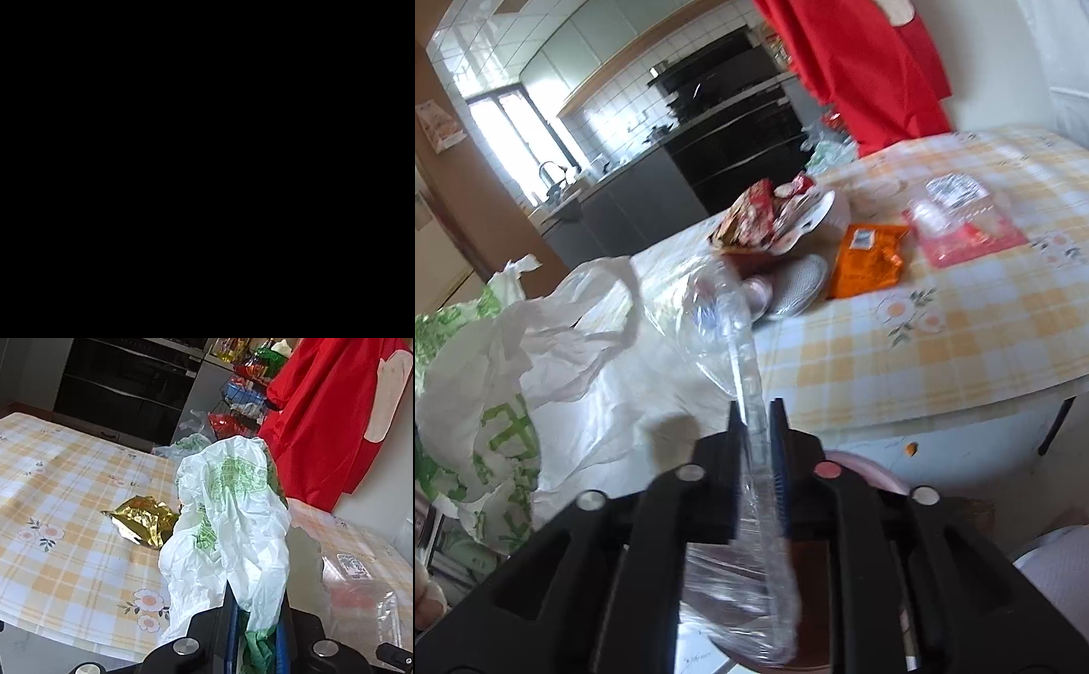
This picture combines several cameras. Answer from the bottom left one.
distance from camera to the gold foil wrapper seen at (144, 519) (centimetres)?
It's 50.1 cm away.
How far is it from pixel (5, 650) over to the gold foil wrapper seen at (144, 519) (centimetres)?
Best guess: 59.1 cm.
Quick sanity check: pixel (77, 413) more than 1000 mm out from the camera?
Yep.
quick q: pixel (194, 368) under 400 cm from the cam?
Yep.
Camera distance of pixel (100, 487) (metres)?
0.583 m from the camera.
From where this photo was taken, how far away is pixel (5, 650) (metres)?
Approximately 0.660 m.
